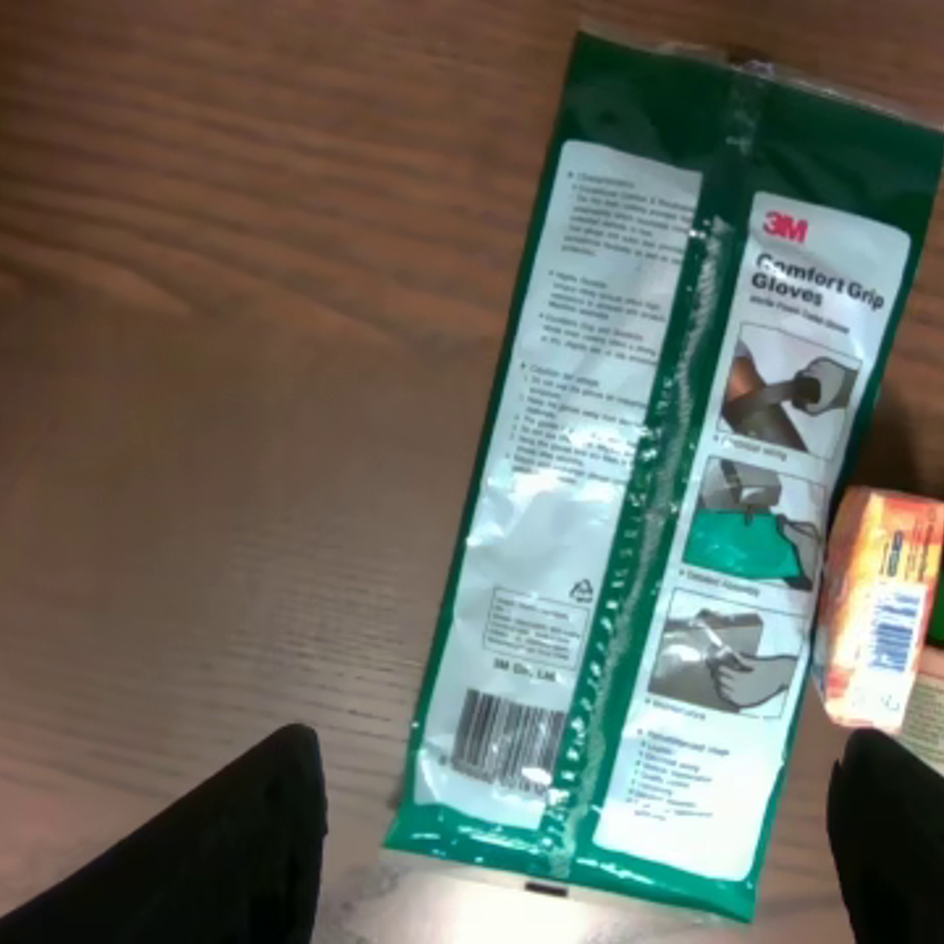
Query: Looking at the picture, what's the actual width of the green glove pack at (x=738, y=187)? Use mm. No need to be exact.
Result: About 125mm
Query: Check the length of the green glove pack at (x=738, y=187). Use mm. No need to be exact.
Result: About 303mm
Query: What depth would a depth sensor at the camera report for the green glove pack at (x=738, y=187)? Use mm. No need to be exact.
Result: About 297mm
